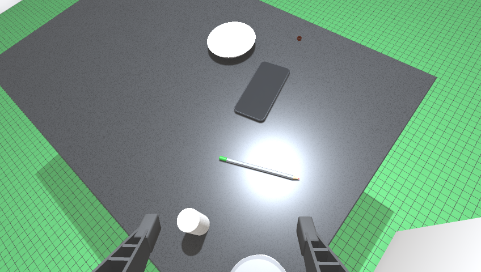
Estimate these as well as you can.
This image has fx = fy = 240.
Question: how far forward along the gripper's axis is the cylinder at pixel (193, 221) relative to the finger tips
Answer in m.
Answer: around 0.143 meters

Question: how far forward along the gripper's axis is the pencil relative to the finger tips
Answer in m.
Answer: around 0.251 meters

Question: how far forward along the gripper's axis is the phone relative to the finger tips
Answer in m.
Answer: around 0.381 meters

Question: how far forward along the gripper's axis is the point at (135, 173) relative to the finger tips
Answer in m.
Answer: around 0.265 meters

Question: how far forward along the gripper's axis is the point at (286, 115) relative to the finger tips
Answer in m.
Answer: around 0.340 meters

